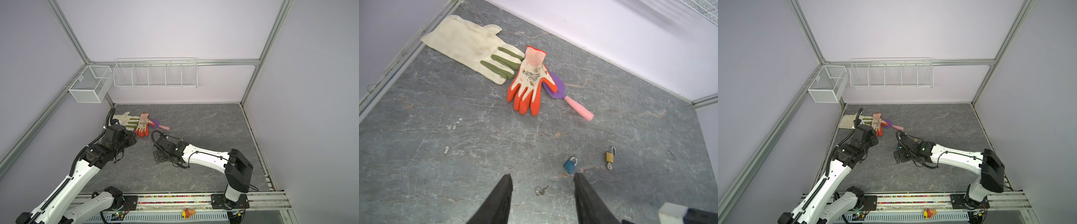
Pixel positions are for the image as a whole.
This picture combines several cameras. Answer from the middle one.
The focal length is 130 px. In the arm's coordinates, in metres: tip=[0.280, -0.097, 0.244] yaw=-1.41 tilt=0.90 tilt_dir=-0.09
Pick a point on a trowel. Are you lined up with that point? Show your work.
Trowel: at (579, 108)
Going straight down, the gripper lands at: (509, 172)
Gap right in the image ≈ 0.191 m
Gap up in the image ≈ 0.164 m
Image right, in the arm's axes = (cos(yaw), sin(yaw)) = (cos(-1.41), sin(-1.41)) = (0.160, -0.987)
Image up, in the arm's axes = (-sin(yaw), cos(yaw)) = (0.987, 0.160)
Move = gap right × image right + gap up × image up = 0.191 × (0.160, -0.987) + 0.164 × (0.987, 0.160) = (0.192, -0.162) m
Goal = tip + move = (0.280, -0.097) + (0.192, -0.162) = (0.472, -0.259) m
Distance to move = √(0.192² + (-0.162)²) = 0.251 m
Lined up (within 0.02 m)? 0.251 ≥ 0.02, so no
